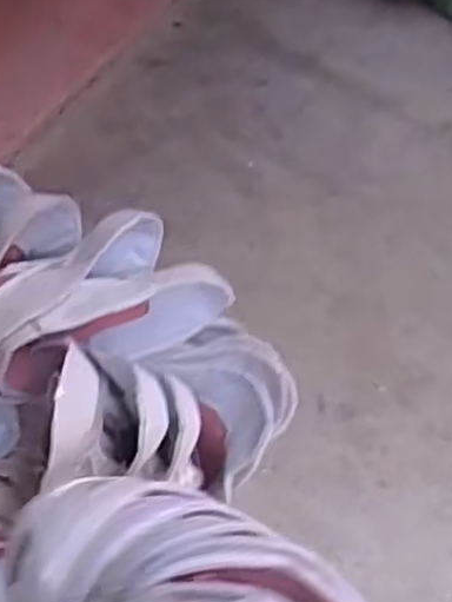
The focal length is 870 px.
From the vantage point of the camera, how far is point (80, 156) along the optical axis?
1.25 meters

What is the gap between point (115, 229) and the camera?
674 millimetres

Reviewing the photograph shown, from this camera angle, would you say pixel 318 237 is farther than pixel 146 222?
Yes

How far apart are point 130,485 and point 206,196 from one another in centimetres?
80.4

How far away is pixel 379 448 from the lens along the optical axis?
1036 mm

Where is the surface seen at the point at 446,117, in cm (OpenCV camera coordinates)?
(35.9, -30.1, 152.9)

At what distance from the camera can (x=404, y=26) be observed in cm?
168.4

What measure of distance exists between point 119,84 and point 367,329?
2.007 ft

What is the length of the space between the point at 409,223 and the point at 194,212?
1.027ft

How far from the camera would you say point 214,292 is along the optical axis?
28.29 inches

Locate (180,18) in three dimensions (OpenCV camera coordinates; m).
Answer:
(-0.087, -0.516, 1.635)

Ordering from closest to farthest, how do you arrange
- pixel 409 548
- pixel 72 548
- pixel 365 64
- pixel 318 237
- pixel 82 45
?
1. pixel 72 548
2. pixel 409 548
3. pixel 318 237
4. pixel 82 45
5. pixel 365 64

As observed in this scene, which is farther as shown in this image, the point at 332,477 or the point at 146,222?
the point at 332,477

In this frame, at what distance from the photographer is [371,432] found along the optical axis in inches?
41.24

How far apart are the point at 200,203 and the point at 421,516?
0.53m

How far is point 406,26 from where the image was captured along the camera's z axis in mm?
1686

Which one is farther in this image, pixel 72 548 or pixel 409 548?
pixel 409 548

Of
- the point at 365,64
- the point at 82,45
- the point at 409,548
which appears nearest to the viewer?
the point at 409,548

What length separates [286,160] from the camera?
1382mm

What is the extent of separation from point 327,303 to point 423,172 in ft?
1.12

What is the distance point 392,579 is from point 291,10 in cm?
117.8

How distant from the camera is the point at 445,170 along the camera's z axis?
4.661 ft

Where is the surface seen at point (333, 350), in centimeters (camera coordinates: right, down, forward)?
(13.4, 6.4, 113.0)
